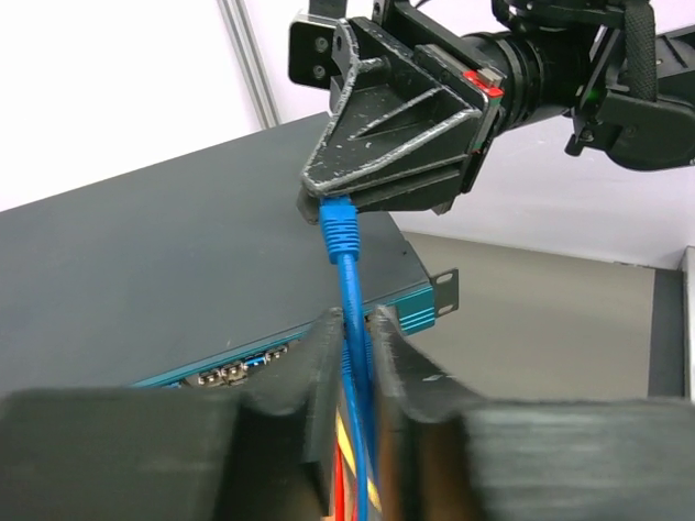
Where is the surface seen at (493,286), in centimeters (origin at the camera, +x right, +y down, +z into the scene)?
(22.6, 4.0, 66.4)

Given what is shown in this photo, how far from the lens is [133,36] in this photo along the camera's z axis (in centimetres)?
61.5

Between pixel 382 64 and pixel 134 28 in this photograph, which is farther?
pixel 134 28

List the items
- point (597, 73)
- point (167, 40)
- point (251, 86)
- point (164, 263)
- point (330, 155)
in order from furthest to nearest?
1. point (251, 86)
2. point (167, 40)
3. point (164, 263)
4. point (597, 73)
5. point (330, 155)

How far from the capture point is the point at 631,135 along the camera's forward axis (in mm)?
233

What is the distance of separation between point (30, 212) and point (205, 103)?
378 millimetres

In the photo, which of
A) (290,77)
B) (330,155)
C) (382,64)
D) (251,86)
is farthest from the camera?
(251,86)

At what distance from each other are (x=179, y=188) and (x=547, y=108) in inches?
13.10

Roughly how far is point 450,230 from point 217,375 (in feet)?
2.15

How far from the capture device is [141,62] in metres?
0.63

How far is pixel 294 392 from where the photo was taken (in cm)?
7.6

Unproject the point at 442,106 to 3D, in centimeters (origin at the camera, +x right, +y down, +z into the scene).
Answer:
(4.2, -6.9, 19.1)

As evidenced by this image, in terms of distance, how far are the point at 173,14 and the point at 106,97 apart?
0.18 m

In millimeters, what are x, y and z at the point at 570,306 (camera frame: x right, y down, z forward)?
(318, 65, 606)

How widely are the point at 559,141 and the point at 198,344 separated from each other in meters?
0.59

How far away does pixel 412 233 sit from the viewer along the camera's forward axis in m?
0.80

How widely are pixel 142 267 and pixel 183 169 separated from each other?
15.0 centimetres

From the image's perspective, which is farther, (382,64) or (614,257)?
(614,257)

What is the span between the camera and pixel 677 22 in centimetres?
49.0

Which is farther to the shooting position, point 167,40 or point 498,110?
point 167,40

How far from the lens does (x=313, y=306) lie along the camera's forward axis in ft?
0.91

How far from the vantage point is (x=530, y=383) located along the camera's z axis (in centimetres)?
53.0

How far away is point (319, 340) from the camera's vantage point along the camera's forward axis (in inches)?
4.29
